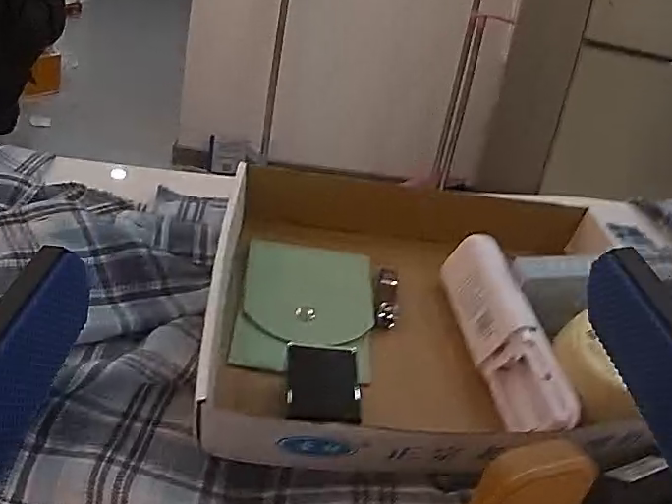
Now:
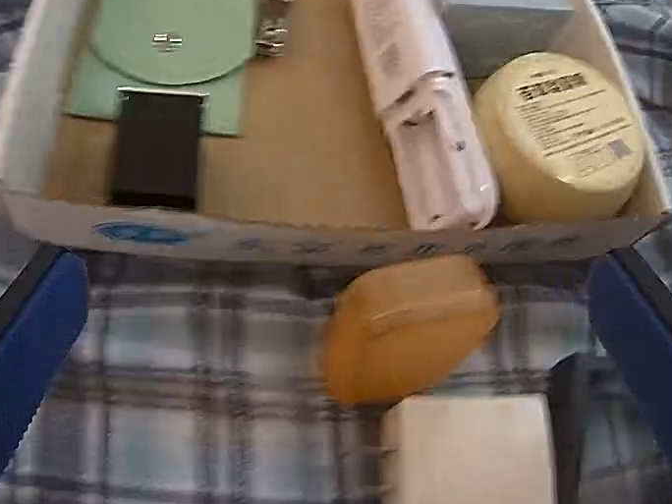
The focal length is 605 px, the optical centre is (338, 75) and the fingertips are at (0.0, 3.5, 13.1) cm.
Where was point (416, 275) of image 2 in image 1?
[534, 451]
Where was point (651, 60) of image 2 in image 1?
out of view
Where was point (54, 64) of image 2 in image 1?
[222, 323]
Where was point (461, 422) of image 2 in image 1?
out of view
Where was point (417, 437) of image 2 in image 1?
out of view
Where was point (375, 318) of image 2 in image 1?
[510, 481]
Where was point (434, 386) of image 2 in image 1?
out of view
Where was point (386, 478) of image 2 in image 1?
out of view
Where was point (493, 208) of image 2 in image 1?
[577, 416]
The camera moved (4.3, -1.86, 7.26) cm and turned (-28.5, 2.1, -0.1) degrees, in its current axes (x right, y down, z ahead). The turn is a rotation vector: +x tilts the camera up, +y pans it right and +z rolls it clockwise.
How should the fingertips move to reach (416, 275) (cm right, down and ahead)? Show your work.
In image 1: (534, 451)
Lens distortion: too large to triangulate
Estimated depth ≈ 14.8 cm
Right of the camera ≈ 2.0 cm
Down from the camera ≈ 5.1 cm
From the fingertips = (right, down, depth) − fingertips = (2.0, 5.1, 14.8) − (0.0, 3.5, 13.1) = (2.0, 1.6, 1.7) cm
Between the fingers? no
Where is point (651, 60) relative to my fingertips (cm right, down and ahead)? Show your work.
In image 1: out of view, so can't triangulate
Estimated depth ≈ 30.6 cm
Right of the camera ≈ 17.5 cm
Down from the camera ≈ -0.9 cm
From the fingertips = (right, down, depth) − fingertips = (17.5, -0.9, 30.6) − (0.0, 3.5, 13.1) = (17.5, -4.4, 17.5) cm
Between the fingers? no
